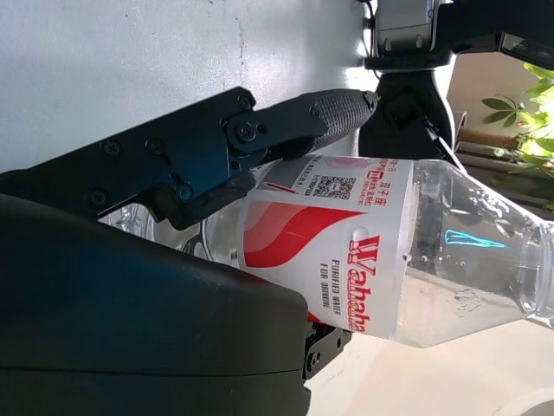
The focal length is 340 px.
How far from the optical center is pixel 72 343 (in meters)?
0.049

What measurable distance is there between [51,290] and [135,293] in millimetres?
12

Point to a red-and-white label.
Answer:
[325, 251]

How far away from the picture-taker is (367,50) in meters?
0.293

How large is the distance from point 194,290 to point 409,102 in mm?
259

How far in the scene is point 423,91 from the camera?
0.871ft

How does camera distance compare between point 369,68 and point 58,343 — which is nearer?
point 58,343

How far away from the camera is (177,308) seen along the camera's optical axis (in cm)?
6.1

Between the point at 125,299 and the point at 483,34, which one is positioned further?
the point at 483,34

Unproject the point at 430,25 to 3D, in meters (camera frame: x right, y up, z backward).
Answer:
(0.107, 0.134, -0.247)

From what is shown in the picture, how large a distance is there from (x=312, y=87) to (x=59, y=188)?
20.5cm

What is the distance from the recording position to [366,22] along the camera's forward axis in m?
0.278

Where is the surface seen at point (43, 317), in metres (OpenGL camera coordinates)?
(-0.033, -0.015, -0.047)

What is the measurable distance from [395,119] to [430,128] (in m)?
0.029

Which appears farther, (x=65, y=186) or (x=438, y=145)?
(x=438, y=145)

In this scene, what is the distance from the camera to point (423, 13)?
0.246m

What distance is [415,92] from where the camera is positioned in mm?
269

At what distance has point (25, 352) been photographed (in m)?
0.045
